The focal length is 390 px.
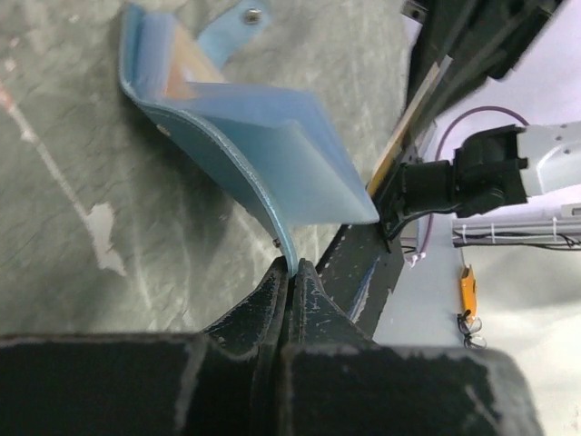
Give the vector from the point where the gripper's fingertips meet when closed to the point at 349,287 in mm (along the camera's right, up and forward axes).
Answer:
(53, -47, 218)

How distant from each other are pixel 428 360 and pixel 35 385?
32 mm

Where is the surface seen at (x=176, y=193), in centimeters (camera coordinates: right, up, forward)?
(-5.9, 1.3, 20.7)

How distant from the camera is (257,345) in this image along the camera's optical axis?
0.235 ft

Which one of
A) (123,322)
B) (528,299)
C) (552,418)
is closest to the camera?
(123,322)

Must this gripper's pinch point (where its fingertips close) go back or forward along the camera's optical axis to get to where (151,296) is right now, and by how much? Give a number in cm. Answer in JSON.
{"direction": "forward", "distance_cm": 4.1}

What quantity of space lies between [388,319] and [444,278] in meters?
0.317

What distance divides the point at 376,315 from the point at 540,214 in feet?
1.698

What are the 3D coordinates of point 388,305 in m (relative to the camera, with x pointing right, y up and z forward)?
(0.113, -0.101, 0.444)

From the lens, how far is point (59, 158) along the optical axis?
16.0cm

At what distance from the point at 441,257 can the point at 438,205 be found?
0.906 feet

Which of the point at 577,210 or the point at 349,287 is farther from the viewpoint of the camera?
the point at 577,210

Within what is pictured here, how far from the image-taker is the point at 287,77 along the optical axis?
306 mm

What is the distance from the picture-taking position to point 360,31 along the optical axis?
1.464 feet

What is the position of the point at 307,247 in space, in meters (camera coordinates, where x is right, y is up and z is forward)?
(0.014, -0.023, 0.312)

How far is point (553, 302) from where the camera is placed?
3.302ft

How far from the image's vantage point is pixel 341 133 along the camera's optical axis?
1.249ft

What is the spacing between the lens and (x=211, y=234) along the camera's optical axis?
0.744 ft

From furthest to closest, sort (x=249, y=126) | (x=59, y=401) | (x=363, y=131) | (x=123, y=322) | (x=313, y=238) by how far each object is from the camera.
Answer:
(x=363, y=131) → (x=313, y=238) → (x=123, y=322) → (x=249, y=126) → (x=59, y=401)

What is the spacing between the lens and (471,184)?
421 millimetres

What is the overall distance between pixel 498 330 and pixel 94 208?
124.2 centimetres

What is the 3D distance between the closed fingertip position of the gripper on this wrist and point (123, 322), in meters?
0.086

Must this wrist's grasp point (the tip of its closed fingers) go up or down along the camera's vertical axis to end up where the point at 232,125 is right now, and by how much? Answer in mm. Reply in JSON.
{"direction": "up", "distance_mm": 50}

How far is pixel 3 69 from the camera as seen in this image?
0.146 m

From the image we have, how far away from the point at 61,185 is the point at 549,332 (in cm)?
126.6

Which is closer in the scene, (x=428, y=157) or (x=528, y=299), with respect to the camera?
(x=428, y=157)

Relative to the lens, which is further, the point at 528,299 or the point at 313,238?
the point at 528,299
